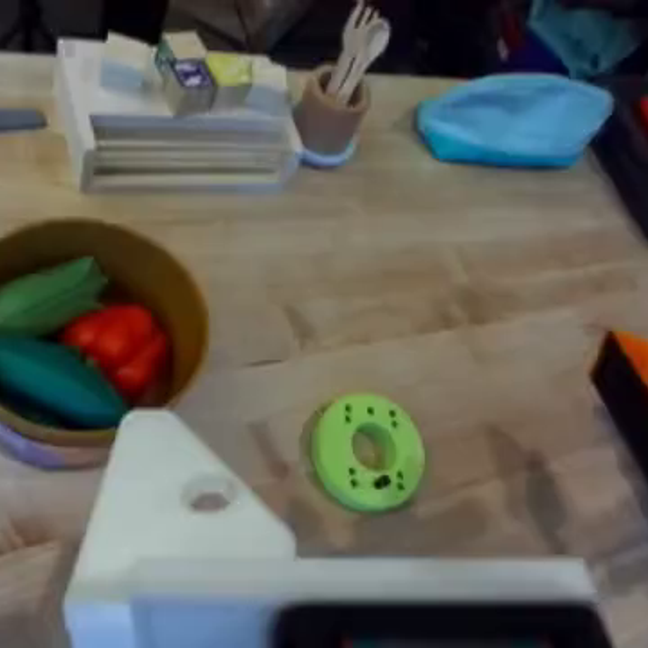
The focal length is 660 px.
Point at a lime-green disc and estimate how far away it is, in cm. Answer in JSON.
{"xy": [373, 488], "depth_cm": 47.1}
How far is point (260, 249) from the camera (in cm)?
55.7
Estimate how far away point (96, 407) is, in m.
0.344
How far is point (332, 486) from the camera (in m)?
0.465
